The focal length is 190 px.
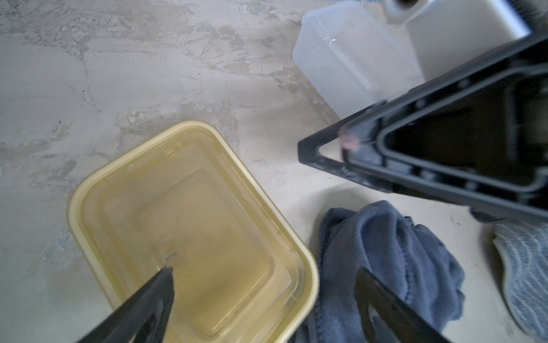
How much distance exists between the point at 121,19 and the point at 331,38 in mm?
347

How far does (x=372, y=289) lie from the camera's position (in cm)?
8.0

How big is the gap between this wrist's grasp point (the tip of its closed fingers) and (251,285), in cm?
12.0

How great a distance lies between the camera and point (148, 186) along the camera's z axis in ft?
0.68

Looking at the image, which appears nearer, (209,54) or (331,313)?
(331,313)

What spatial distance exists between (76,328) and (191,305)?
3.54 inches

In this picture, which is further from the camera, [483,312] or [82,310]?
[483,312]

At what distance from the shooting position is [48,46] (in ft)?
0.78

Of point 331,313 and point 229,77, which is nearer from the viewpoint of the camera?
point 331,313

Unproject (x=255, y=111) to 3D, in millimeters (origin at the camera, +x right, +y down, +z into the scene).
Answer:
(-13, -73, 272)

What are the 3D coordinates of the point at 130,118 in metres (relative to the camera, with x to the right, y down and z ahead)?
(-0.161, -0.053, 0.230)

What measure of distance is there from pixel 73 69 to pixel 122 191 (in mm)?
165

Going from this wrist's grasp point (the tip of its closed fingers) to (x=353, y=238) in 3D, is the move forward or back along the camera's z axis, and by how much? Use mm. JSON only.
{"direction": "forward", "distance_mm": 84}

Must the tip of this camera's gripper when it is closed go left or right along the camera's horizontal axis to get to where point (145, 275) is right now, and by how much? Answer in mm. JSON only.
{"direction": "left", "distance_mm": 112}

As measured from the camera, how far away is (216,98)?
26.5 centimetres

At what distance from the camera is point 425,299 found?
0.16 m

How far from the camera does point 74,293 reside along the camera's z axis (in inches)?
6.51

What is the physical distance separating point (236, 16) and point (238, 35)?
43 millimetres

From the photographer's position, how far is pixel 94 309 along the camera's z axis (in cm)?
16.4

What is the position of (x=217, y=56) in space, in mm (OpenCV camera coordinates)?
(-72, -155, 290)

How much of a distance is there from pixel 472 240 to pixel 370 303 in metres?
0.33

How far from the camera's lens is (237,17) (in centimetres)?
32.8

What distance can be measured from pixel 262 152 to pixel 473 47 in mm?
198

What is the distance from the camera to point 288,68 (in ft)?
1.03

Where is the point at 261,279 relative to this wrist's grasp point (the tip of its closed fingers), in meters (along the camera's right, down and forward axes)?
(-0.004, 0.060, 0.104)
